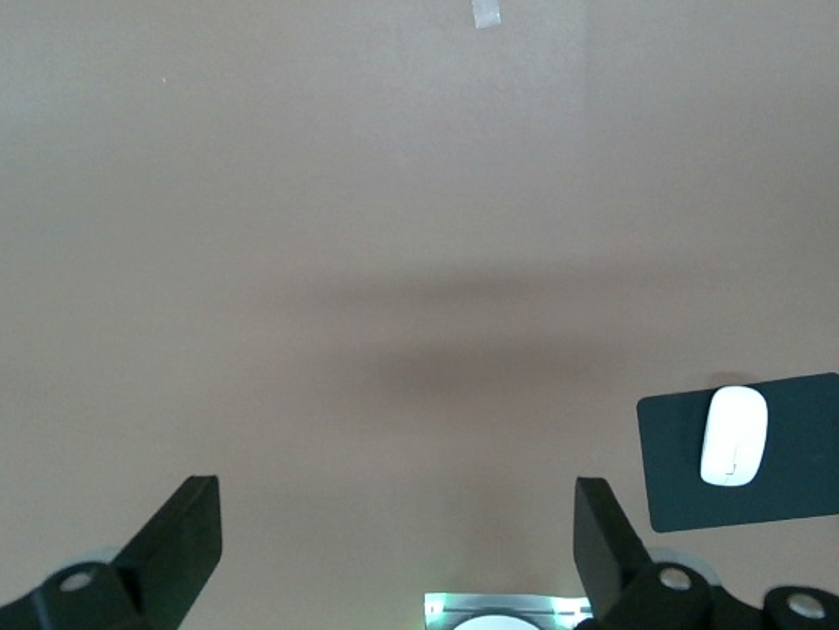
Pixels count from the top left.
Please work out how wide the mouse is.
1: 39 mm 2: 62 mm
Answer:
2
